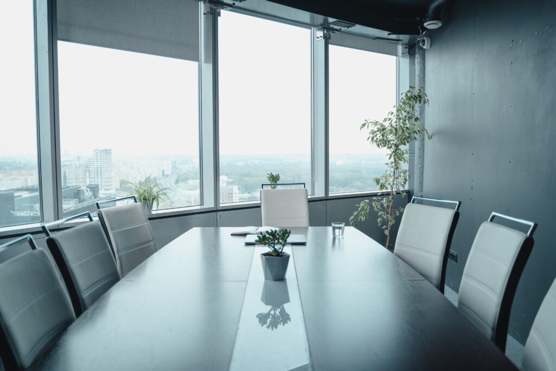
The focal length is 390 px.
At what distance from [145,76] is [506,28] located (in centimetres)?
333

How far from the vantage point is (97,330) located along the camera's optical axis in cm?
125

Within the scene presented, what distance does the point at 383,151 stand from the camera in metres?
5.52

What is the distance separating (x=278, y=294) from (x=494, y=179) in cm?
268

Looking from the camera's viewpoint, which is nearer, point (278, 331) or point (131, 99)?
point (278, 331)

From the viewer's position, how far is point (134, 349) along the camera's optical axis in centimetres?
113

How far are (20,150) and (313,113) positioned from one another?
10.5 ft

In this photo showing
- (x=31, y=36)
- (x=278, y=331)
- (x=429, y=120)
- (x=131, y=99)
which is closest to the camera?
(x=278, y=331)

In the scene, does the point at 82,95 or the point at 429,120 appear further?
the point at 429,120

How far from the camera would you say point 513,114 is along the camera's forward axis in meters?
3.13

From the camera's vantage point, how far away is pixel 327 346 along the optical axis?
1133 millimetres

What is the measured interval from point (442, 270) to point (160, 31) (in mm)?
3419

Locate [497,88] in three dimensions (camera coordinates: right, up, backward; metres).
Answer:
(1.90, 0.84, -3.35)

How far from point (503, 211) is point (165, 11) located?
3703 millimetres

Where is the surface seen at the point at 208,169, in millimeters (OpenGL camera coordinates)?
(-767, 174, -4281)

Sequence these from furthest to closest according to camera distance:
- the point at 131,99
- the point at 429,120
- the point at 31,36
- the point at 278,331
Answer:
the point at 429,120 > the point at 131,99 > the point at 31,36 > the point at 278,331

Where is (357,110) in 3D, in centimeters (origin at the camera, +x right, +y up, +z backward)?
(109, 102, -528)

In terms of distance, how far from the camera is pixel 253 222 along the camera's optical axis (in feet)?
14.7

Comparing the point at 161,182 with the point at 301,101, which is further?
the point at 301,101

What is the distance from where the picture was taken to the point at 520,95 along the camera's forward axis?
9.96ft

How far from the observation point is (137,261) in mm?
2604

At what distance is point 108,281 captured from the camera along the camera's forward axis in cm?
203

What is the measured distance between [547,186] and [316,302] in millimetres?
2225
